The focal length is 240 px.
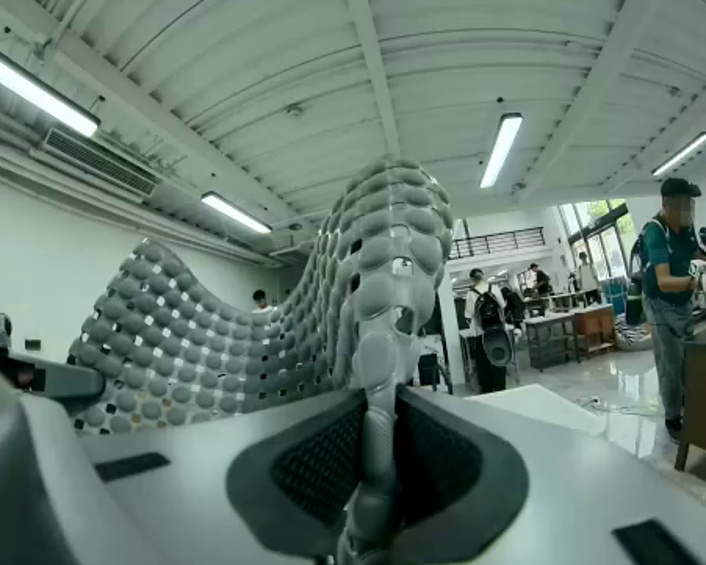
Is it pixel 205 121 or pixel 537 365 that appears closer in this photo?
pixel 205 121

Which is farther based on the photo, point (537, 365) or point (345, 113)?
point (537, 365)

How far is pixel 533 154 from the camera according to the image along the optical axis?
7.021ft

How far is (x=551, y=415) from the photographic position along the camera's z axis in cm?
82.2

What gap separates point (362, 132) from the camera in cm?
194.9

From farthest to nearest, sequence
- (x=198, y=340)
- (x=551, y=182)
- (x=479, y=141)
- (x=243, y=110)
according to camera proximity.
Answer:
(x=551, y=182) → (x=479, y=141) → (x=243, y=110) → (x=198, y=340)

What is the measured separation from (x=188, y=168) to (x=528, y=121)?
3482mm

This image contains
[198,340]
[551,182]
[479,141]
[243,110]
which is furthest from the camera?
[551,182]

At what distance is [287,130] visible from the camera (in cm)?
185.9

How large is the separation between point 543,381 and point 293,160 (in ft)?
12.949

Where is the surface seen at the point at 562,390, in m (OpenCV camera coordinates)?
(2.278, 1.246, 1.891)

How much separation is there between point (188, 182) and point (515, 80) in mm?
3355

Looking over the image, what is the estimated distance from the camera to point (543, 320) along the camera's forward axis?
106.99 inches

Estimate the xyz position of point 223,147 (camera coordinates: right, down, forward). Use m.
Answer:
(-1.262, -1.250, 1.943)

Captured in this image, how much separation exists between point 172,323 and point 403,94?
6.850 ft

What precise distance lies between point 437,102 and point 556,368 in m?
3.676

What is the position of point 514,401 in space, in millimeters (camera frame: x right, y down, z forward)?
(915, 710, 1102)

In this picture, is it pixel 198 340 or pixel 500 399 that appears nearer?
pixel 198 340

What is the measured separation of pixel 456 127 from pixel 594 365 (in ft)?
11.514

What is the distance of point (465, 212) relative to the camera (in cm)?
336.9

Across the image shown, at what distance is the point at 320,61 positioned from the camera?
48.46 inches

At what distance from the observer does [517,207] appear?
3.091m

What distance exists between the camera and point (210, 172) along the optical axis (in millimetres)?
2245
